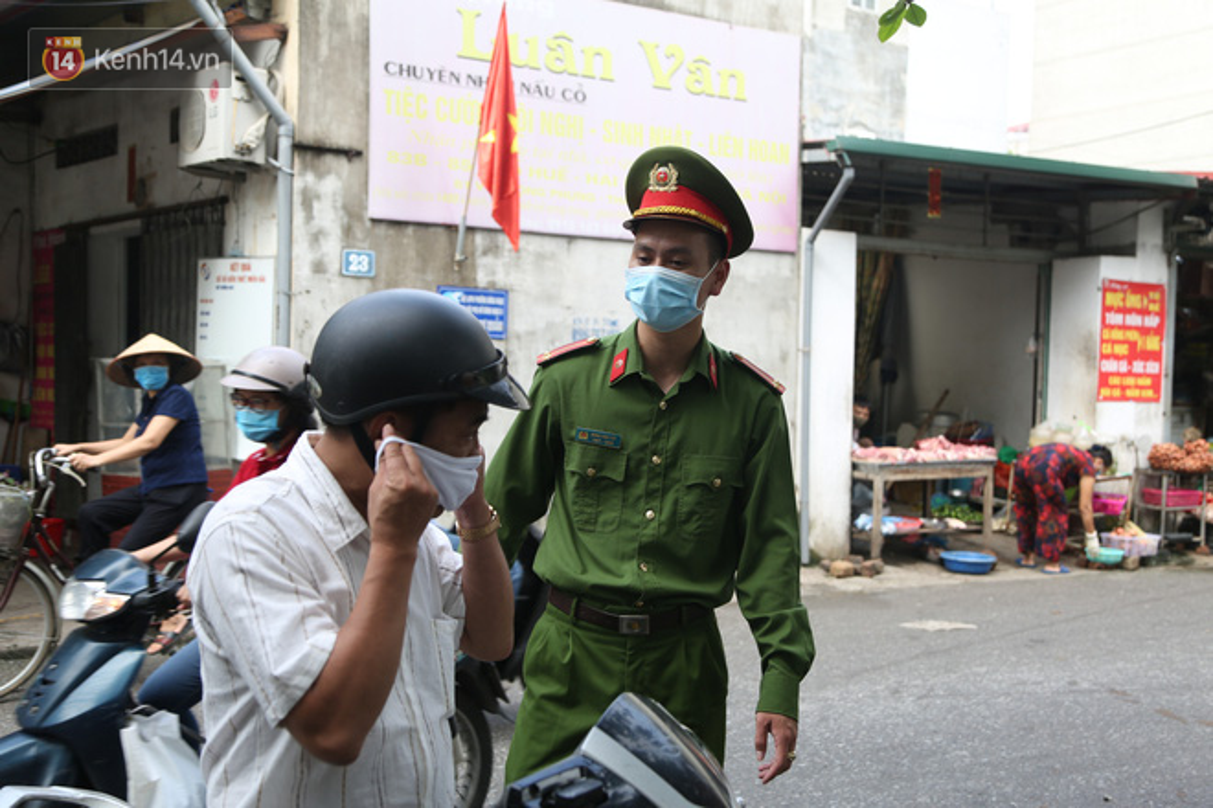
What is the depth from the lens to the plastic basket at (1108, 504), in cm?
1065.6
